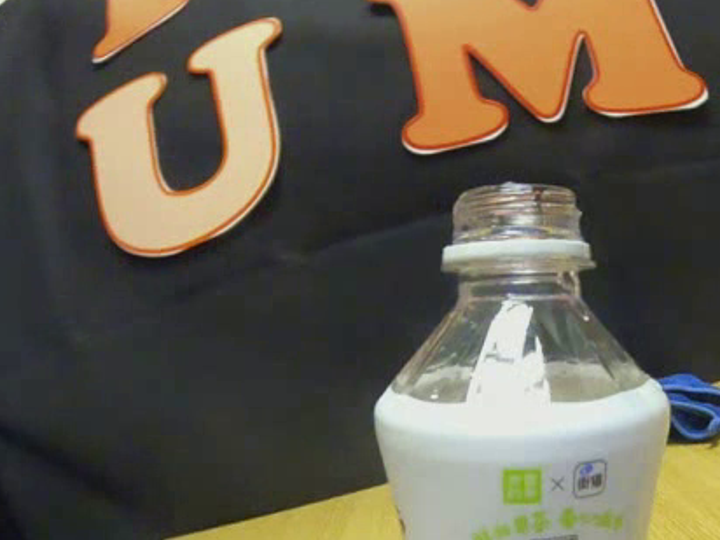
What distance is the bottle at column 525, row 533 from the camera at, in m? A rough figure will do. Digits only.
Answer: 0.08
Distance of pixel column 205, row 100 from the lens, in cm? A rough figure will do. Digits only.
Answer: 64
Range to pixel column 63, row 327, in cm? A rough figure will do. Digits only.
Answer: 67
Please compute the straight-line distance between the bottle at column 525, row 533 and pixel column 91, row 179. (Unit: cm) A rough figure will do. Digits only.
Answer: 74
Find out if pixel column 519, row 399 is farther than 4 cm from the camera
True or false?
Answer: True
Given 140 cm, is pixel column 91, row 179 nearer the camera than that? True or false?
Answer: True
